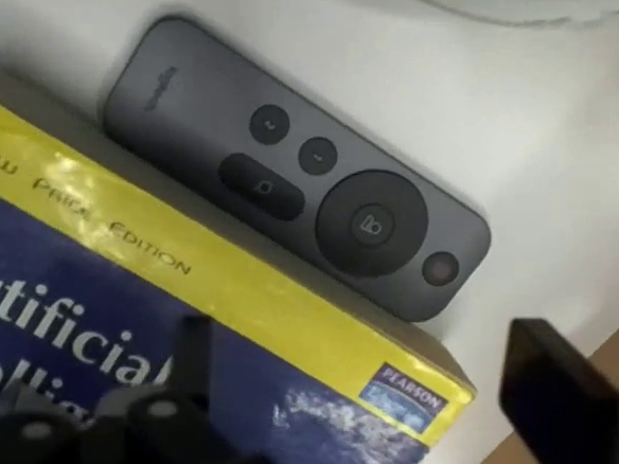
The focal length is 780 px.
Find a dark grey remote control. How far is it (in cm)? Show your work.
Position in the image: (211, 116)
Opposite edges: (127, 60), (460, 287)
Size in pixels = sqrt((460 - 127)^2 + (287 - 60)^2) = 403 px
Physical size ≈ 14.1 cm
Distance from the camera = focal length * physical size / size in pixels = 780 * 14.1 / 403 = 27.3 cm
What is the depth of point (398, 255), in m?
0.275
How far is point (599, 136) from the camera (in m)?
0.265
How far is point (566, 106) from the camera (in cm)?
26.2
